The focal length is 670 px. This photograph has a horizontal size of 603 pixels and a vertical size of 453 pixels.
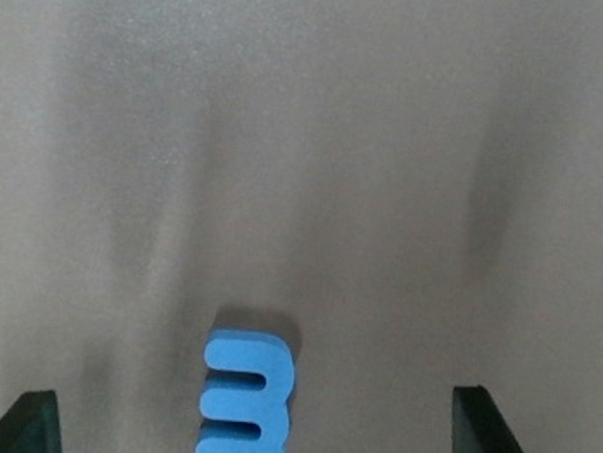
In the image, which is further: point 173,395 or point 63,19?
point 173,395

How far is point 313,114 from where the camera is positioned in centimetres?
17.4

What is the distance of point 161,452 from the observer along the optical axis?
0.19 metres

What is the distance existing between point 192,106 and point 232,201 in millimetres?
27

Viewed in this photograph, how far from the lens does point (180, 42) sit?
16.8 cm

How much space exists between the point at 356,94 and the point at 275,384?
79 millimetres

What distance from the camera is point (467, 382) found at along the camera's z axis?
0.624 feet

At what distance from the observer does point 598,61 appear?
174 millimetres

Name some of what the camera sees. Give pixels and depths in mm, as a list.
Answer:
- letter (249, 403): 181 mm

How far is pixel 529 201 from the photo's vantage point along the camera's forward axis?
18.1cm

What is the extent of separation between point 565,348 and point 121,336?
12.2cm

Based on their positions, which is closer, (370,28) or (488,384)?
(370,28)

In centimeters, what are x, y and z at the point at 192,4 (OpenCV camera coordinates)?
(-2.8, -5.7, 16.7)

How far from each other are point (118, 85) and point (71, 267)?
5.0 cm

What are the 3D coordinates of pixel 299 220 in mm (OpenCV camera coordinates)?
(0, -2, 179)

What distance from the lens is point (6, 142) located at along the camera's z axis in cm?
17.2

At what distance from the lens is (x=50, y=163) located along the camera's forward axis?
0.568ft
